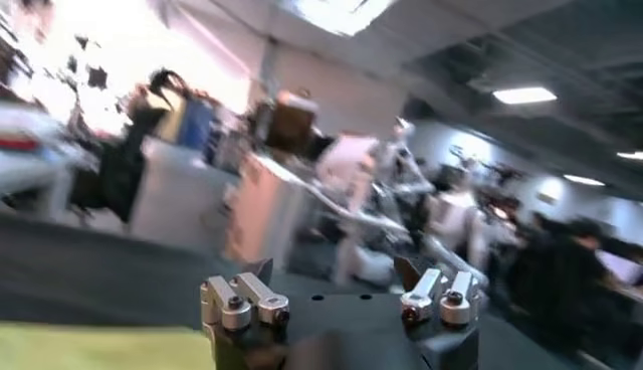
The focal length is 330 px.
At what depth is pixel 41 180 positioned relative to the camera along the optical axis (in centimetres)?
85.0

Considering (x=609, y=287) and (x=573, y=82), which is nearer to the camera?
(x=609, y=287)

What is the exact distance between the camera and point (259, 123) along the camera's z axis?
308.1 cm

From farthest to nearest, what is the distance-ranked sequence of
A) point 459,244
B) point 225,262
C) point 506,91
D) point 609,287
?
point 506,91 > point 609,287 > point 459,244 > point 225,262

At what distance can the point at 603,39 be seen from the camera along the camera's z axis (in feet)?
12.730

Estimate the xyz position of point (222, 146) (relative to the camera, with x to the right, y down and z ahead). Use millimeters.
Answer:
(-1867, -750, 6197)

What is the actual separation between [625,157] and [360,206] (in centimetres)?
680.8

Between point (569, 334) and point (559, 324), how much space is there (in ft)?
0.288

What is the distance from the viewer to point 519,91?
222.12 inches

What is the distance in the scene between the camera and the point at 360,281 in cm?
287.7

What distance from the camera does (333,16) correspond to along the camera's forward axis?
593.3 cm

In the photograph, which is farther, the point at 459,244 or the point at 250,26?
the point at 250,26

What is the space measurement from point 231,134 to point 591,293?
5505 millimetres

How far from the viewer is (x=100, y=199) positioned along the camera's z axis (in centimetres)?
160.9

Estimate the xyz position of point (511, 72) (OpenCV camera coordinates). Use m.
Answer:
(3.095, -1.844, 5.336)

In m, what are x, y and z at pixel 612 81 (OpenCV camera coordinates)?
(4.018, -1.440, 4.527)

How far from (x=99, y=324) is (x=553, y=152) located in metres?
7.614

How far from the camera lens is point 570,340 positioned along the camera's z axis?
2.544m

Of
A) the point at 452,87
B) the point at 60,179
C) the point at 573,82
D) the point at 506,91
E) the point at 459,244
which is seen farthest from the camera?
the point at 452,87

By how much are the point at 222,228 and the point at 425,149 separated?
5.619 metres

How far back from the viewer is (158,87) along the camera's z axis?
1.700 meters

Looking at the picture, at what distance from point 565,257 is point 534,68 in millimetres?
3577
